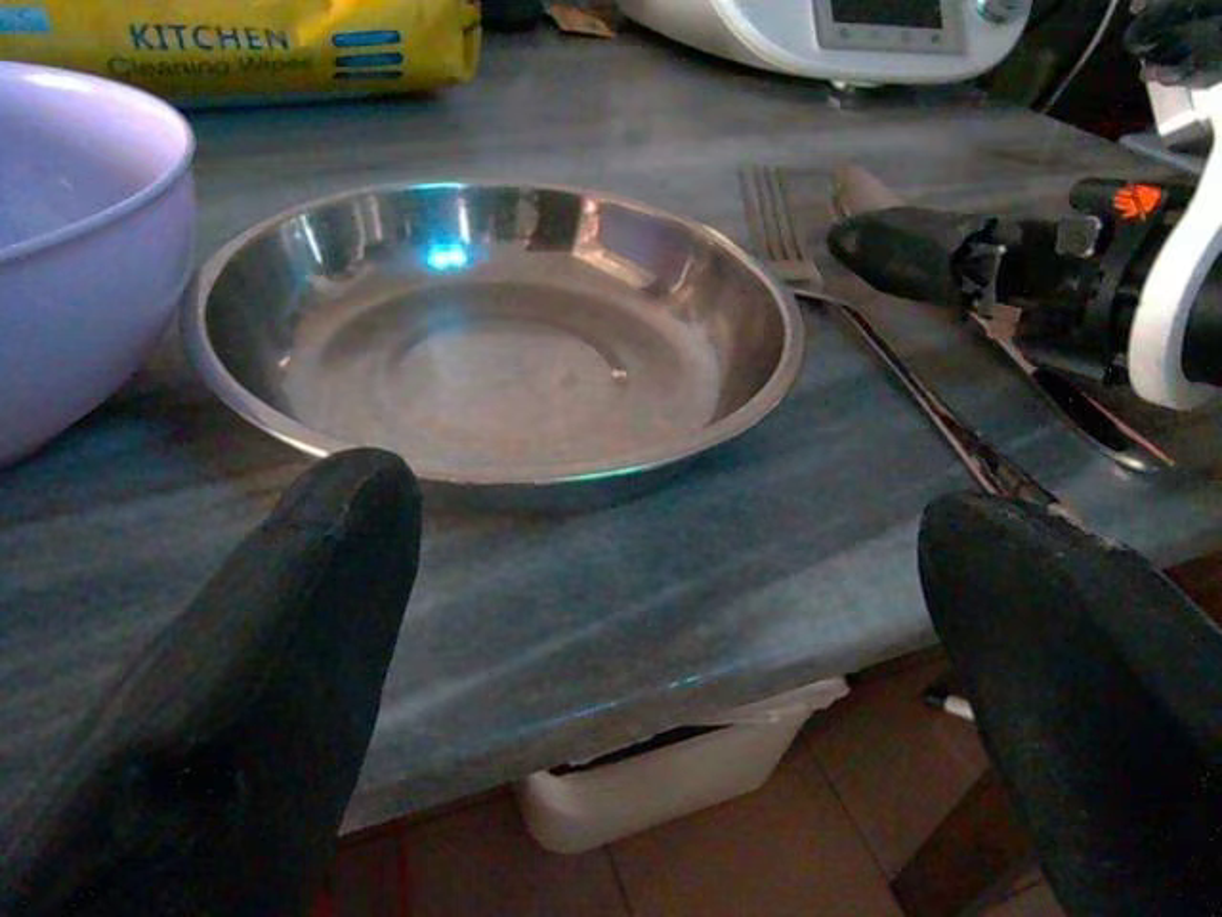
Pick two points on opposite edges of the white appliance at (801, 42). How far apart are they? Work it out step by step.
Actual span ≈ 23.3 cm
Edge pixels: (684, 42), (1014, 42)
Apparent span = 1014 - 684 = 330 px
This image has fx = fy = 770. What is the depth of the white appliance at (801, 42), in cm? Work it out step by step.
Depth = focal length × actual span / apparent span = 770 × 23.3 / 330 = 54.4 cm
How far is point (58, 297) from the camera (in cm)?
13.9
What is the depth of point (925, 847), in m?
0.769
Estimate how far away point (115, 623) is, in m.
0.148
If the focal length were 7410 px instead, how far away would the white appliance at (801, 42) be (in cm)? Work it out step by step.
Depth = focal length × actual span / apparent span = 7410 × 23.3 / 330 = 523.2 cm
